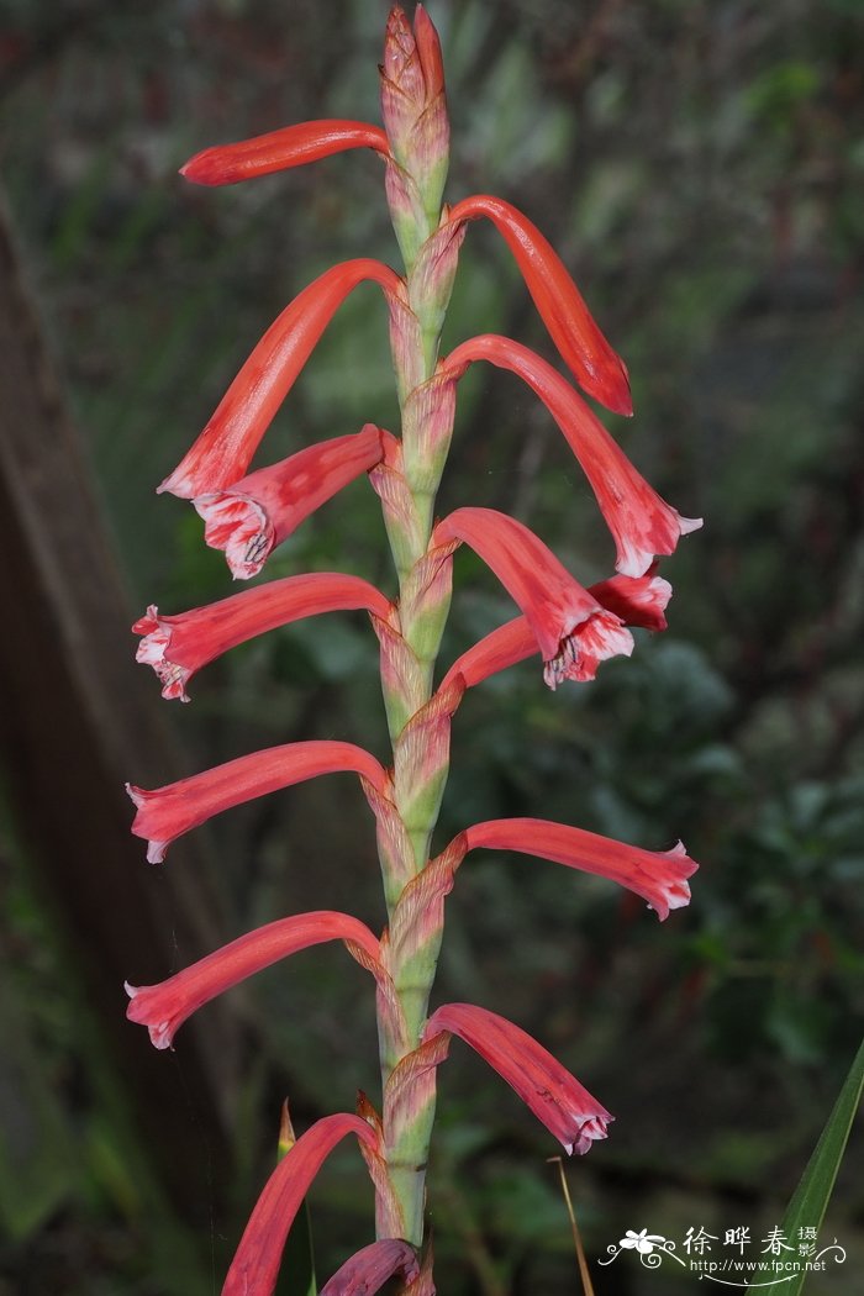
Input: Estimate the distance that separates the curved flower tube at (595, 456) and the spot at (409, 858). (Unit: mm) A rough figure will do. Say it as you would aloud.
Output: Sixty-nine millimetres
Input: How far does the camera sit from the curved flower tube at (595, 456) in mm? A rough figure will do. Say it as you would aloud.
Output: Three hundred six millimetres
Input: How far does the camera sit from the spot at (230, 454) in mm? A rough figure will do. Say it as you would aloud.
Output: Three hundred one millimetres
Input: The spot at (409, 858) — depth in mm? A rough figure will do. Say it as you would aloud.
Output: Two hundred ninety-five millimetres
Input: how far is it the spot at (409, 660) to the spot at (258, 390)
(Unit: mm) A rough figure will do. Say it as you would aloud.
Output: Forty-eight millimetres
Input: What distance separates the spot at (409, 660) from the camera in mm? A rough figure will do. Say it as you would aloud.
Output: Two hundred eighty-nine millimetres
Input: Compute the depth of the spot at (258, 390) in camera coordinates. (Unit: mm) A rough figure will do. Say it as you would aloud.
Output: Three hundred millimetres
